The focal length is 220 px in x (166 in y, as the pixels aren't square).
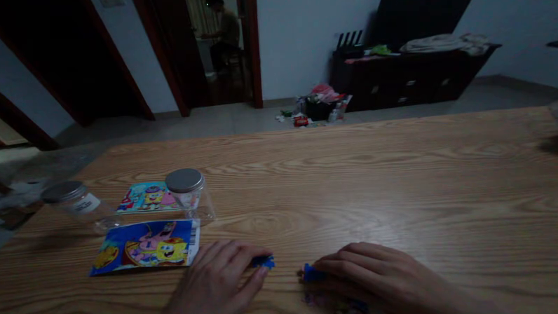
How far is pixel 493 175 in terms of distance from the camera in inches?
18.56

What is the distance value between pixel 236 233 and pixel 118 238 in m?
0.198

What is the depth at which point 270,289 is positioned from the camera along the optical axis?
0.256 m

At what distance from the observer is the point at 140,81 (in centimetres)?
203.3

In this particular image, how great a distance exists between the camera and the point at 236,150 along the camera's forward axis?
559mm

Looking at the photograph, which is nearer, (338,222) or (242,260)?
(242,260)

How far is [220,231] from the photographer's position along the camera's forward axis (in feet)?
1.097

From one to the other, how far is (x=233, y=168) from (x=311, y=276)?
315mm

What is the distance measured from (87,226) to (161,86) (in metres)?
2.261

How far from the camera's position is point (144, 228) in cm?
31.9

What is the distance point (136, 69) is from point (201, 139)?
2.012 meters

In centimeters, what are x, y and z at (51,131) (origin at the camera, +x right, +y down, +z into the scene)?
(-224.3, -35.3, 183.7)

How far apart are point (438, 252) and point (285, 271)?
8.33 inches

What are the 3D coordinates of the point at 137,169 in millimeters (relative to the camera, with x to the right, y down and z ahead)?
(-350, 37, 486)

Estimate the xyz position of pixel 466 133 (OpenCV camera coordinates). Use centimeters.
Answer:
(43.4, -6.7, 61.5)

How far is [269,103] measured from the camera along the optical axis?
2.682m

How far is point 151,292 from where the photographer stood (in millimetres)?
234

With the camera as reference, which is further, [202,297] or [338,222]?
[338,222]

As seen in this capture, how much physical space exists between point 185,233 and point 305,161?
31.9 centimetres

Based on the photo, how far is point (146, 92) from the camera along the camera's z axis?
2104 mm
